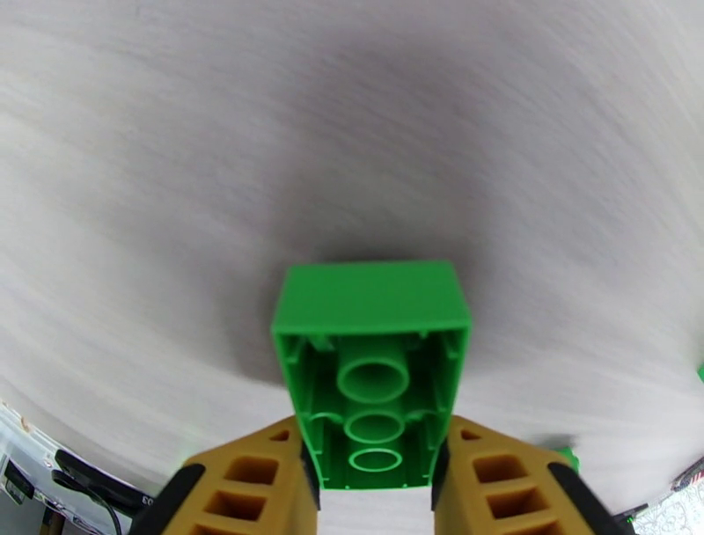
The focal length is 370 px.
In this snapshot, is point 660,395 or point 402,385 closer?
point 402,385

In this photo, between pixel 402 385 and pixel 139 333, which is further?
pixel 139 333

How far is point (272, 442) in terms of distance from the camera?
0.07 metres

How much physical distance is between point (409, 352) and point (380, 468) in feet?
0.11

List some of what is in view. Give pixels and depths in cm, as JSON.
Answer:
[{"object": "green lego", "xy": [370, 309], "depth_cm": 5.8}]

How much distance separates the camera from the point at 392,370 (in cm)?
6.5

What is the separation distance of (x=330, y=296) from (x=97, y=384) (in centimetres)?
11.0

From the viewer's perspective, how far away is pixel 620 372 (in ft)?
0.36

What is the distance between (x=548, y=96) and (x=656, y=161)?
1.52 inches

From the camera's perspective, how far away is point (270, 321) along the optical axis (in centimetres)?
8.7

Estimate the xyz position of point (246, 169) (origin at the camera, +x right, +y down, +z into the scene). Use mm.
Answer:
(-23, -17, 67)

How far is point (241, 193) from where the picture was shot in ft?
0.23

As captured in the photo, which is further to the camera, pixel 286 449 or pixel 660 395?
pixel 660 395

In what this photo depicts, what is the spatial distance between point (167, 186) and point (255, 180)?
0.066ft

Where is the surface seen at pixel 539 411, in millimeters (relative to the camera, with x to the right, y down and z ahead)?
(64, 55, 115)

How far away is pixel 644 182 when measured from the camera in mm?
70

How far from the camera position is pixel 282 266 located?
0.259 ft

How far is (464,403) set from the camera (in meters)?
0.11
